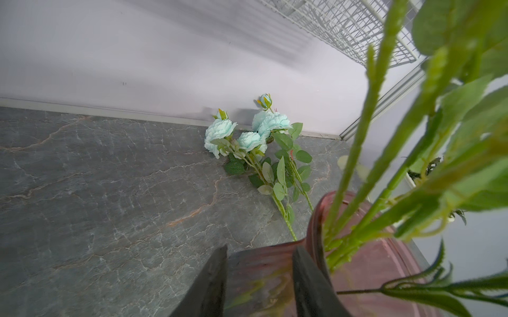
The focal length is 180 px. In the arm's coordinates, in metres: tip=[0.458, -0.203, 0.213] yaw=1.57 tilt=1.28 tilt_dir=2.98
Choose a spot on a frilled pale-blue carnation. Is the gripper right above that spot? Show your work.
Frilled pale-blue carnation: at (276, 120)
Going straight down, the gripper lands at: (181, 304)
Error right in the image ≈ 0.100 m
Error up in the image ≈ 0.298 m
Image right, in the arm's axes = (cos(yaw), sin(yaw)) = (cos(1.57), sin(1.57)) = (0.001, 1.000)
Image up, in the arm's axes = (-sin(yaw), cos(yaw)) = (-1.000, 0.001)
Move = error right * image right + error up * image up = 0.100 * (0.001, 1.000) + 0.298 * (-1.000, 0.001) = (-0.298, 0.100) m
Target = tip + move = (0.458, -0.203) + (-0.298, 0.100) = (0.160, -0.103) m
Distance to move = sqrt((-0.298)^2 + 0.100^2) = 0.314 m
Lined up (within 0.02 m)? 0.314 >= 0.02, so no
